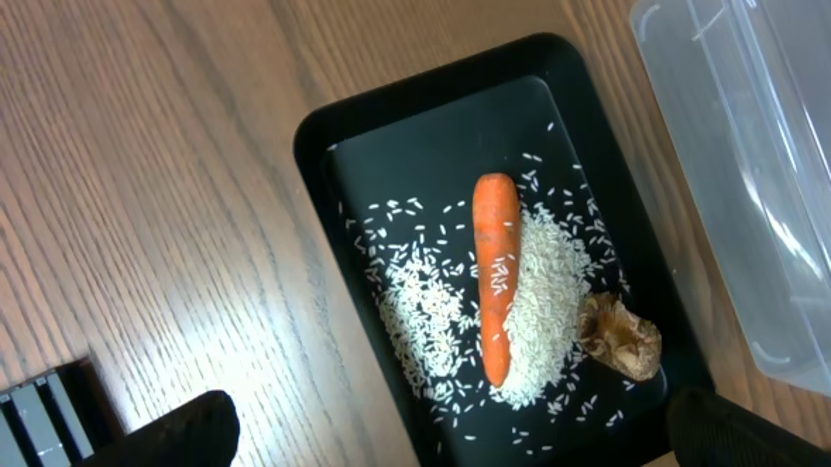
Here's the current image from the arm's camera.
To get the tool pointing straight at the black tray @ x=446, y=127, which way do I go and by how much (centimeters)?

0.6 to the left, 0.9 up

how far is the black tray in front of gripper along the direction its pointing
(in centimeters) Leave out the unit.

24.7

